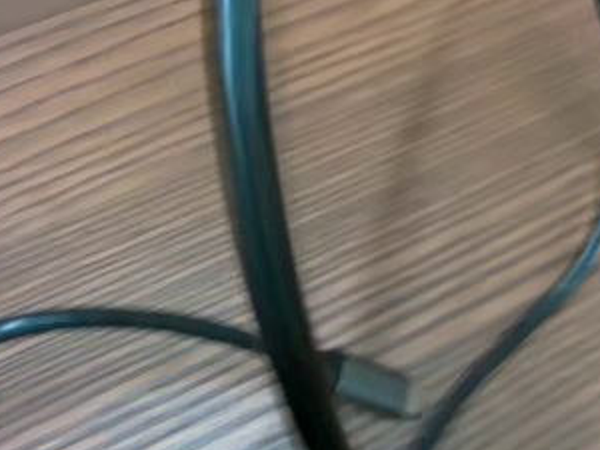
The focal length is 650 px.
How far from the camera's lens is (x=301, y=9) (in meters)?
0.23

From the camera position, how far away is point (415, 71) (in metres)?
0.21

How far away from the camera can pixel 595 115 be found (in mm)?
203

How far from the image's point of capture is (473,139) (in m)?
0.20

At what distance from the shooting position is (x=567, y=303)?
0.17 m

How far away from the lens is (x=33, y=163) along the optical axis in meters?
0.21

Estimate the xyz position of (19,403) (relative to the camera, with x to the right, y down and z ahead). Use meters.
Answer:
(-0.072, 0.046, 0.170)

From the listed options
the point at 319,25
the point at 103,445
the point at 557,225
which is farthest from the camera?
the point at 319,25

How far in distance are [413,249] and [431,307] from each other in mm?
18

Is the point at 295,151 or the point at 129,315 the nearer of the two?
the point at 129,315

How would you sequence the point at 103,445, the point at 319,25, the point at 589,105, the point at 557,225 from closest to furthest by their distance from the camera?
the point at 103,445 < the point at 557,225 < the point at 589,105 < the point at 319,25

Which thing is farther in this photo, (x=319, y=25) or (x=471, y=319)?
(x=319, y=25)

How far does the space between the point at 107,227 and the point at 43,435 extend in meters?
0.06

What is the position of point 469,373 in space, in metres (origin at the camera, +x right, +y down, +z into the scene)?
(0.044, 0.039, 0.165)

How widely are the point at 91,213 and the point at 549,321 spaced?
0.13 meters

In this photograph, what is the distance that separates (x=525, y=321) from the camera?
17.0cm

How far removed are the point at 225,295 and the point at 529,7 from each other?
0.483 feet

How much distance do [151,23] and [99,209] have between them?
7.4cm

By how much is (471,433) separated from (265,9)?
0.16m

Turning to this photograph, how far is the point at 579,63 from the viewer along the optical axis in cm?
21.4

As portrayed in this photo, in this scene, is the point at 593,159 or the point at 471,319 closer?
the point at 471,319

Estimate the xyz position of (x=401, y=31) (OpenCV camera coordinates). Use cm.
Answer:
(3.5, -6.7, 22.4)

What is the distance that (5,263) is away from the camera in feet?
0.62
